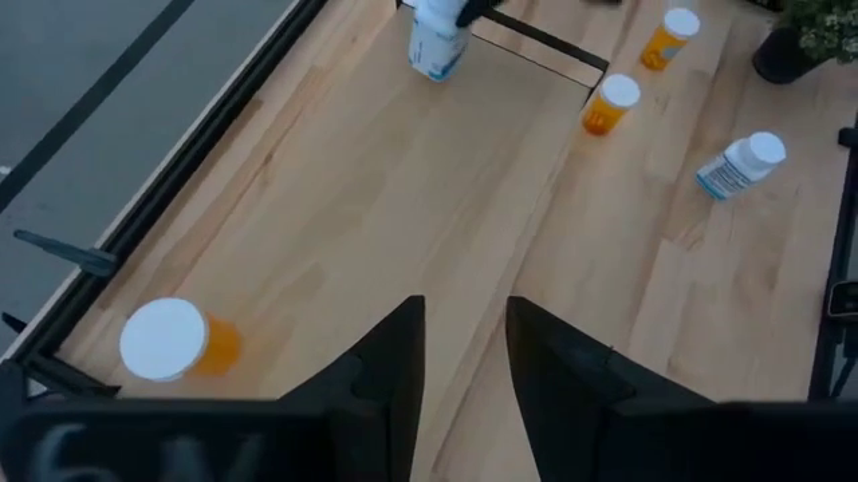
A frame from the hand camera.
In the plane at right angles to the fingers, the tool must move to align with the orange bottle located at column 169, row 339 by 15.6cm left and 7.6cm down.
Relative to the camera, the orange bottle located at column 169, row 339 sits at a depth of 23.9cm.
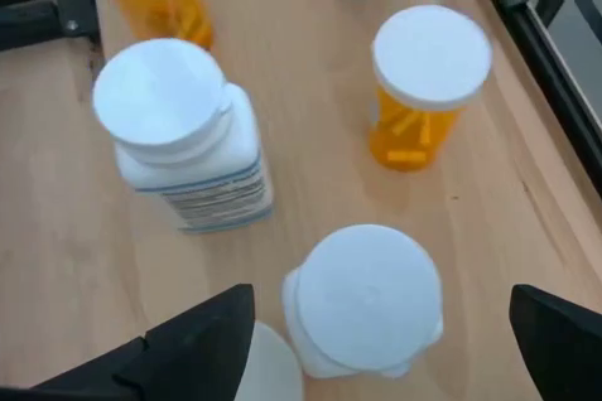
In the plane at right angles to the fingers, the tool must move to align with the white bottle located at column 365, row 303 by 0.6cm left and 0.1cm down.
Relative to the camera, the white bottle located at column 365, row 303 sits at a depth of 10.9cm.
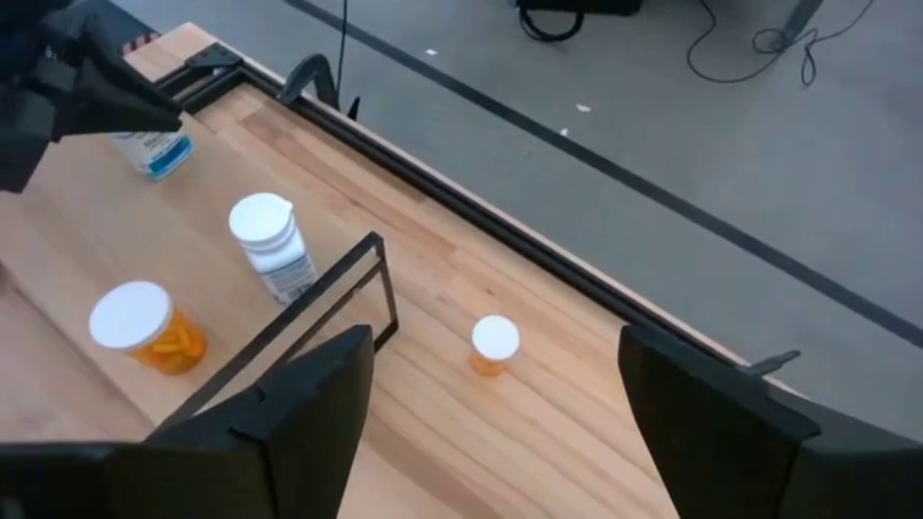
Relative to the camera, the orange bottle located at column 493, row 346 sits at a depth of 44.4cm.
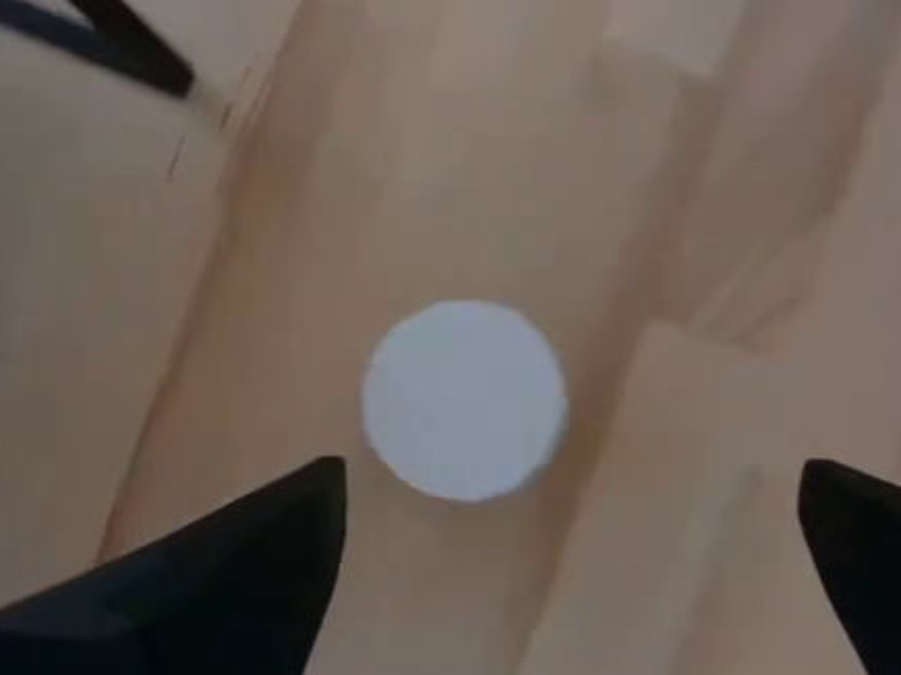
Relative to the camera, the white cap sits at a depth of 14.8cm.
